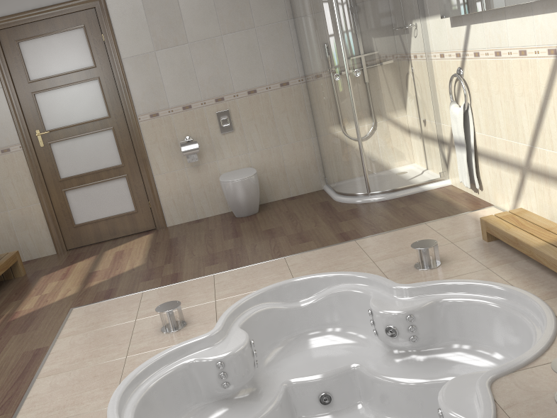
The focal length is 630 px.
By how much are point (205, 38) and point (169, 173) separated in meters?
1.25

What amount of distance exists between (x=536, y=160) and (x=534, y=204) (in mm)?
289

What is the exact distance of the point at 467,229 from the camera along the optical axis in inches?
161

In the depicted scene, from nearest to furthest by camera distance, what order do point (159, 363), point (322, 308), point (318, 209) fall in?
1. point (159, 363)
2. point (322, 308)
3. point (318, 209)

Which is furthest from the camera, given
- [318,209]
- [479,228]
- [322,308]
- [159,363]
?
[318,209]

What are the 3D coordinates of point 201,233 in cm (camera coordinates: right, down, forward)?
(-67, 21, 540)

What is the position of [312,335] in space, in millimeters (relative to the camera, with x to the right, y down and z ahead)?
(205, 771, 3830)

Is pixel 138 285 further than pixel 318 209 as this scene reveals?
No

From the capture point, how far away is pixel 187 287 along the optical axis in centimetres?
415

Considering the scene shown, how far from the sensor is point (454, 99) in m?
4.72

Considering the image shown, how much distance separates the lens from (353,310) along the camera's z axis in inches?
146

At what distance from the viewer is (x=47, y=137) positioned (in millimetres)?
5612

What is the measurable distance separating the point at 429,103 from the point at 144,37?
250cm

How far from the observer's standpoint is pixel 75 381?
3139 mm

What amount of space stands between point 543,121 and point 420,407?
1.69m

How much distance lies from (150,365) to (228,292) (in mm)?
885

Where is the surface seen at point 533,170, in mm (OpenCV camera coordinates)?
(1498, -224, 3778)

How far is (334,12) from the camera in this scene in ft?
16.0

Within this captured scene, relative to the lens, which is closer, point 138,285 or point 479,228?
point 479,228

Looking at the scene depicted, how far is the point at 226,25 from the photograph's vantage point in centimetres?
558

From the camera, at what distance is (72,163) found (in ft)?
18.7

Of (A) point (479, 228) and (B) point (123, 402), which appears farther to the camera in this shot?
(A) point (479, 228)

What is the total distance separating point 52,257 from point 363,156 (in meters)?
2.99
